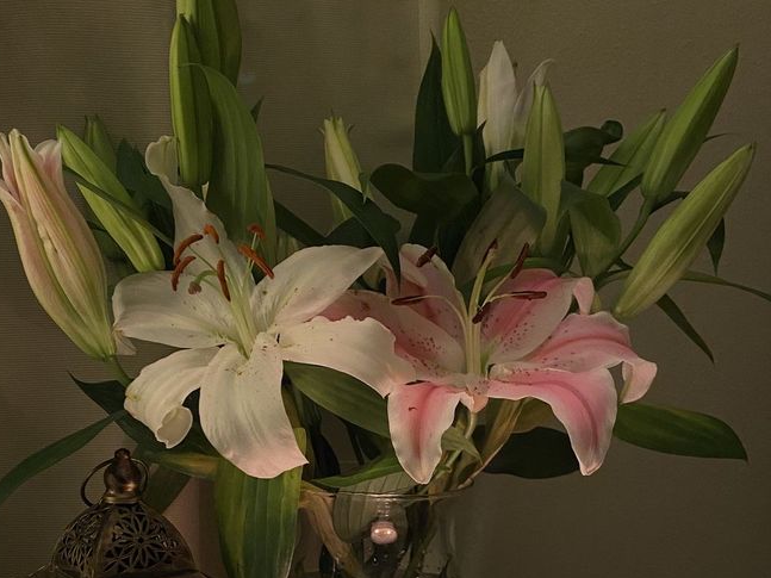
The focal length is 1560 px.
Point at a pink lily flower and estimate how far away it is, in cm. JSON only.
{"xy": [498, 355], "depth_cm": 83.9}
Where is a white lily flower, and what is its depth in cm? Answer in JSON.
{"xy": [242, 336], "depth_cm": 83.4}
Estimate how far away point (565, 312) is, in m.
0.824
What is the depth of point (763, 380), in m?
1.119
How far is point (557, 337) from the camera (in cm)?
81.8
